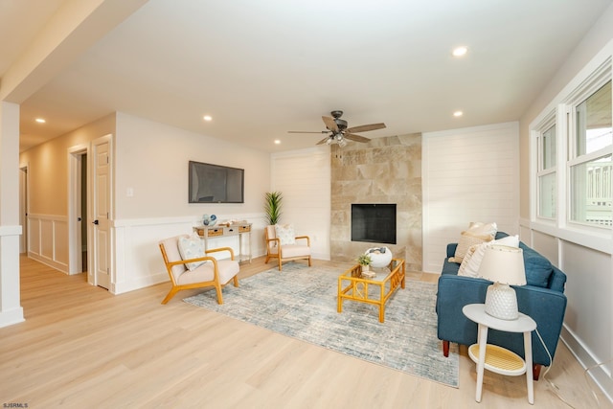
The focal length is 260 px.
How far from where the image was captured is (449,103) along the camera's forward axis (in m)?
3.33

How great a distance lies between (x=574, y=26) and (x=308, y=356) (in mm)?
3222

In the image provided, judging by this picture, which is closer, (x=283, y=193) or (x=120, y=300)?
(x=120, y=300)

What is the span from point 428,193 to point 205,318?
410 cm

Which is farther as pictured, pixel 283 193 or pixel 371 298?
pixel 283 193

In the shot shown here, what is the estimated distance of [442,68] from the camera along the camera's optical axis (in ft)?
8.03

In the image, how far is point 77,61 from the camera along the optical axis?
2324 millimetres

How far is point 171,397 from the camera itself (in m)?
1.67

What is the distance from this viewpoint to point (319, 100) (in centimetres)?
315

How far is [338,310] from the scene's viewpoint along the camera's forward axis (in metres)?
2.93

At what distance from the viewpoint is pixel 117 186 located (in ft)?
11.7

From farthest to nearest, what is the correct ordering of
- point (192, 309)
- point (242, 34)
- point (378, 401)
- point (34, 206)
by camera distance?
1. point (34, 206)
2. point (192, 309)
3. point (242, 34)
4. point (378, 401)

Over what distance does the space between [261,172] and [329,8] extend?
466 centimetres

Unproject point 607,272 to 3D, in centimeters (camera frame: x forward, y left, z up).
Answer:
(175, -204, -46)

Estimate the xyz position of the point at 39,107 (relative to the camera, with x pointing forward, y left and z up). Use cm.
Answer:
(339, 350, 127)

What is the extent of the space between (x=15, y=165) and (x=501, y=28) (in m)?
4.61

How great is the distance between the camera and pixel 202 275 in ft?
10.6

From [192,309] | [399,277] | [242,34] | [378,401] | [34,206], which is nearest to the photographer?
[378,401]

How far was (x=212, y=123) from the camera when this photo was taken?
4.11m

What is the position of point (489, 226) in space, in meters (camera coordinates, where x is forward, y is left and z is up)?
(3.28, -2.33, -0.28)

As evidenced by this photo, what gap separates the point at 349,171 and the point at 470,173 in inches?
85.4

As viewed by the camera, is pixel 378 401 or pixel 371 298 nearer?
pixel 378 401

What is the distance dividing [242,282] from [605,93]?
4.39 m
